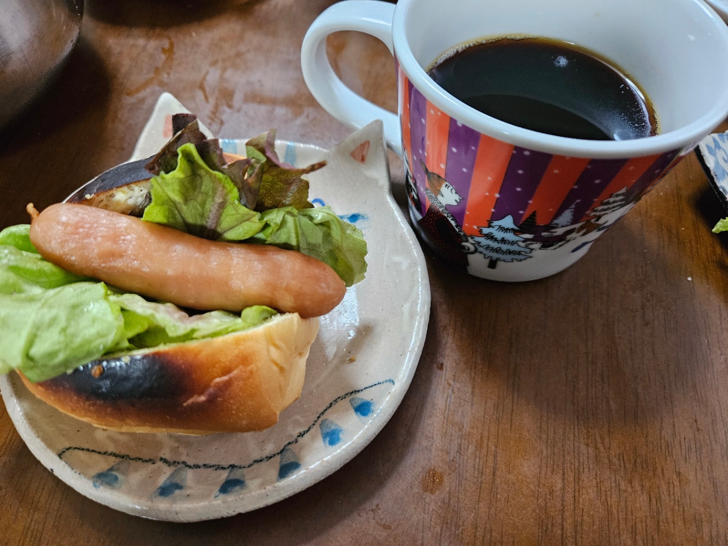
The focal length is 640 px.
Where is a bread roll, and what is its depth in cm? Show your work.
Pixel: (191, 383)
Opposite edges: (40, 398), (304, 363)
Size in pixels = √((304 - 40)² + (398 - 363)²) = 266 px
Physical size ≈ 8.9 cm
Distance = focal length · physical size / size in pixels = 640 · 8.9 / 266 = 21.4 cm
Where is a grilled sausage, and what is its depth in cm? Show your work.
Pixel: (182, 262)
Opposite edges: (31, 231), (341, 297)
Size in pixels = √((341 - 31)² + (297 - 231)²) = 317 px
Physical size ≈ 11.2 cm
Distance = focal length · physical size / size in pixels = 640 · 11.2 / 317 = 22.6 cm
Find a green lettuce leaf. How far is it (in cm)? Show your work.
Pixel: (238, 222)
Opposite edges: (152, 178), (364, 246)
Size in pixels = √((364 - 152)² + (246 - 178)²) = 223 px
Physical size ≈ 8.4 cm
Distance = focal length · physical size / size in pixels = 640 · 8.4 / 223 = 24.1 cm
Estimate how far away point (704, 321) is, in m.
0.273
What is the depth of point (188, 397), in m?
0.214
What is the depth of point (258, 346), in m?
0.216
